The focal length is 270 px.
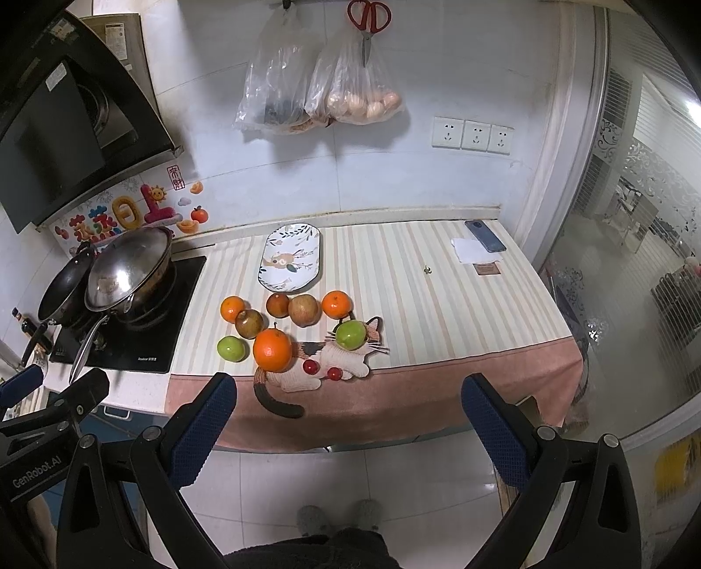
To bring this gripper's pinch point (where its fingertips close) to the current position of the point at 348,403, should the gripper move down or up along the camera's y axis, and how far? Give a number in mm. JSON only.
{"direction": "down", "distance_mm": 156}

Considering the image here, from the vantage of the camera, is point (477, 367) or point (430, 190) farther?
point (430, 190)

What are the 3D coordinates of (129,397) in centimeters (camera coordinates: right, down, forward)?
(-53.0, 24.4, 45.4)

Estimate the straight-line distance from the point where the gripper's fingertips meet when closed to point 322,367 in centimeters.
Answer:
39.9

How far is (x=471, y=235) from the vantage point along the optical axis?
76.3 cm

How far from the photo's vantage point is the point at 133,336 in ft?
1.84

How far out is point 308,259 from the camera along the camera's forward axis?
2.313 ft

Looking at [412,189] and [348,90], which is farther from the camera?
[412,189]

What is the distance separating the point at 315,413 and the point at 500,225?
0.81m

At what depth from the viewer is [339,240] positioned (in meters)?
0.77

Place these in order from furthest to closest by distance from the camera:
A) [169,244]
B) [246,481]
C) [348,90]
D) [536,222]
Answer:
[246,481] > [536,222] > [169,244] > [348,90]

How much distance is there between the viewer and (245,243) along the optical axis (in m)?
0.79

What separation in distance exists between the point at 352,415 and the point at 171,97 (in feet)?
2.77

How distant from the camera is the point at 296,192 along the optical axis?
719mm

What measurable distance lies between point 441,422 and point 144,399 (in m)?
0.68

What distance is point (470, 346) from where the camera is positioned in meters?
0.52

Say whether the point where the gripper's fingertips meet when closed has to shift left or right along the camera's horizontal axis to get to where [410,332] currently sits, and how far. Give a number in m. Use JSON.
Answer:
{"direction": "right", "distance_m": 0.127}

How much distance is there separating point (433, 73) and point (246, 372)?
2.663 feet

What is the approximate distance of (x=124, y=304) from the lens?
1.514ft

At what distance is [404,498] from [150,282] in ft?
4.04

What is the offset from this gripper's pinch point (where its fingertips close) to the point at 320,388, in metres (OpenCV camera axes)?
(-0.055, 0.135, 0.353)

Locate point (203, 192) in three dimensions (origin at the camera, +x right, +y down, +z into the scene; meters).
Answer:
(-0.424, -0.305, 0.666)

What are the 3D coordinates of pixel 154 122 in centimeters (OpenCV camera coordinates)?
(-44.1, -39.4, 39.3)

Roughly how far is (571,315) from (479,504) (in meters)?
0.92

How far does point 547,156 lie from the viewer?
0.52 meters

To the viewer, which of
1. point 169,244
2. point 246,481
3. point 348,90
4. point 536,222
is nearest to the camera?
point 348,90

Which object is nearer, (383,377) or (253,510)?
(383,377)
